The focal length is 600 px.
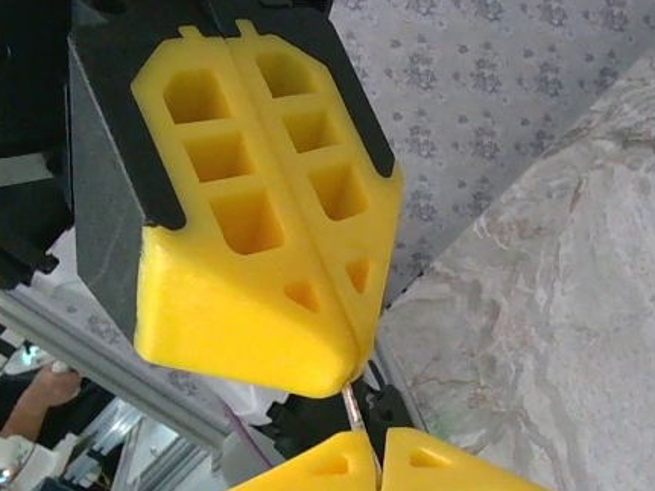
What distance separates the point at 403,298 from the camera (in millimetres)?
729

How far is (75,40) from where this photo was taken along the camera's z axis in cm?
9.6

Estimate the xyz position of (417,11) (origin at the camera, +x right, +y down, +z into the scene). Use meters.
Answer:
(0.108, -0.281, 0.702)

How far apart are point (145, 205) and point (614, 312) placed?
452 millimetres

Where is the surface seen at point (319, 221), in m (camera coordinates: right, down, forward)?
(-0.001, -0.004, 0.102)

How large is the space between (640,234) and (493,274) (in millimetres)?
164

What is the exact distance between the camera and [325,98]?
0.114 meters

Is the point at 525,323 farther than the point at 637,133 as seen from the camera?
No

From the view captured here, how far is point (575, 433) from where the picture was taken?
0.413 metres

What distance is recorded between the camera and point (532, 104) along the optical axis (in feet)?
2.486

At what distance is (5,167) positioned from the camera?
0.456ft

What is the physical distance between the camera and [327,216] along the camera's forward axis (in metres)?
0.104

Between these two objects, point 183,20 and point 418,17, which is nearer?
point 183,20

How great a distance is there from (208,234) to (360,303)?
0.090 ft

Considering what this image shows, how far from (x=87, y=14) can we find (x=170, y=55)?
1.6cm

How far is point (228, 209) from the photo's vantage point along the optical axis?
0.321ft

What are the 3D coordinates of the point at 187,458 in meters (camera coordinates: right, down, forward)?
(-0.212, 0.324, 0.922)

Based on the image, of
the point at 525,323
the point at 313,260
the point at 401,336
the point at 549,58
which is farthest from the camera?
the point at 549,58

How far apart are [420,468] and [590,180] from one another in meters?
0.585

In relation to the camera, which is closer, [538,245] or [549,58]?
[538,245]

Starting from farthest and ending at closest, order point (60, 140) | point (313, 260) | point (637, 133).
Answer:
1. point (637, 133)
2. point (60, 140)
3. point (313, 260)

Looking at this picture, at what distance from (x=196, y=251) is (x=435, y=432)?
484 mm

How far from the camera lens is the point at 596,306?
0.476 m
